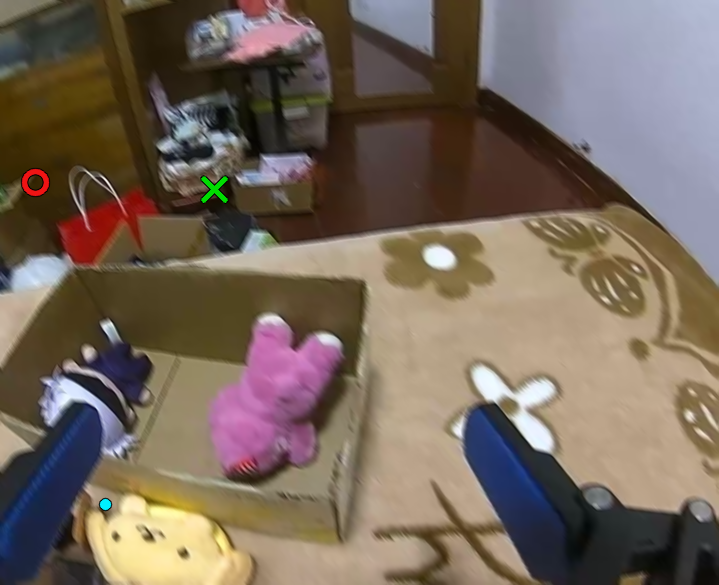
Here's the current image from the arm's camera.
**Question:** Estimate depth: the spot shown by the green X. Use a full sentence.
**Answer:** The distance from the camera to the spot shown by the green X comes out to 120.5 cm.

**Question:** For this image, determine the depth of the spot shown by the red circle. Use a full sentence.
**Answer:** The range from the camera to the spot shown by the red circle is 116.4 cm.

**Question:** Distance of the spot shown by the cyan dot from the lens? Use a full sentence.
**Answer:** The z-distance from the camera to the spot shown by the cyan dot is 26.1 cm.

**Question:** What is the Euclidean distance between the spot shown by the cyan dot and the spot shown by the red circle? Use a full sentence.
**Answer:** The segment joining the spot shown by the cyan dot and the spot shown by the red circle has a length of 141.8 cm.

